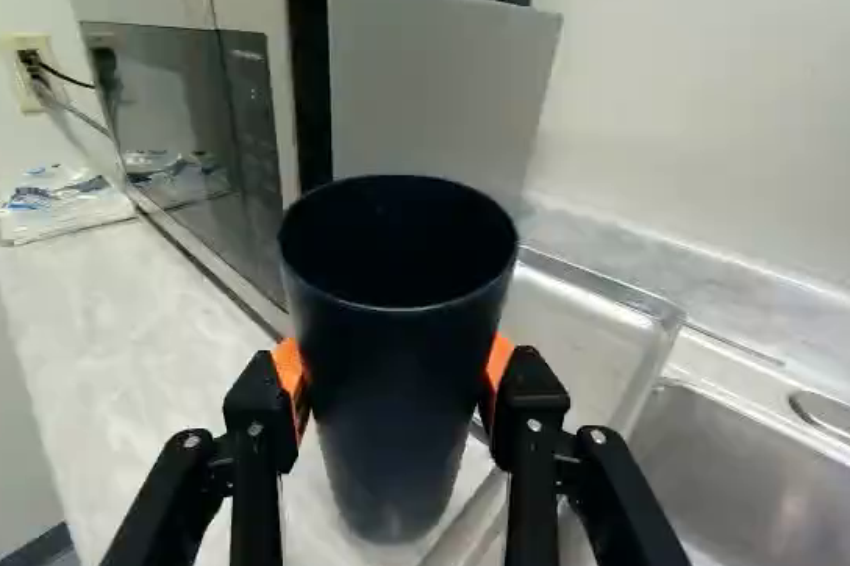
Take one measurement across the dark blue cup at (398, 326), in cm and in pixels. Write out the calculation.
Actual size ≈ 17.8 cm
Opposite edges: (398, 175), (398, 543)
Apparent size = 543 - 175 = 368 px
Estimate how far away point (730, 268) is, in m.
0.433
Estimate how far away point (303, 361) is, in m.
0.131
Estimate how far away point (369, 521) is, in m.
0.176
